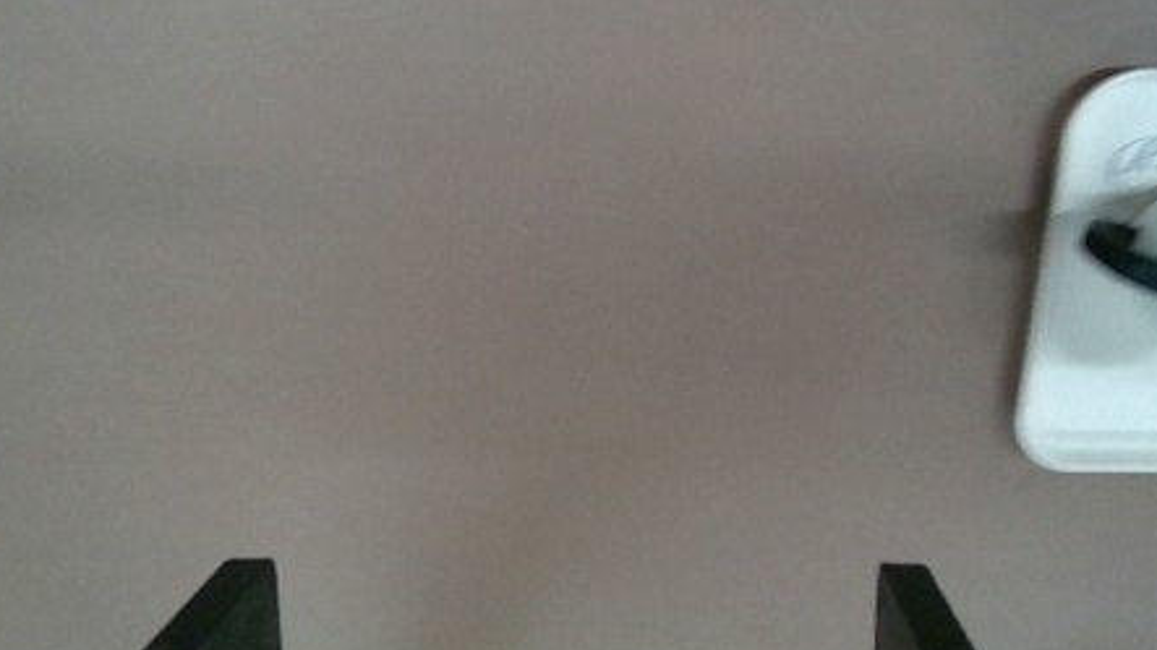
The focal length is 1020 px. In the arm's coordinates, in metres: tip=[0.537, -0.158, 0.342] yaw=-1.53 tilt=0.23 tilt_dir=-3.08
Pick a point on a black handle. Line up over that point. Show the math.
Black handle: at (1111, 244)
Going straight down, the gripper lands at: (614, 137)
Gap right in the image ≈ 0.229 m
Gap up in the image ≈ -0.044 m
Image right, in the arm's axes = (cos(yaw), sin(yaw)) = (cos(-1.53), sin(-1.53)) = (0.041, -0.999)
Image up, in the arm's axes = (-sin(yaw), cos(yaw)) = (0.999, 0.041)
Move = gap right × image right + gap up × image up = 0.229 × (0.041, -0.999) + (-0.044) × (0.999, 0.041) = (-0.035, -0.231) m
Target = tip + move = (0.537, -0.158) + (-0.035, -0.231) = (0.502, -0.389) m
Length of the move = √((-0.035)² + (-0.231)²) = 0.234 m
Lined up before the move (within 0.02 m)? 0.234 ≥ 0.02, so no
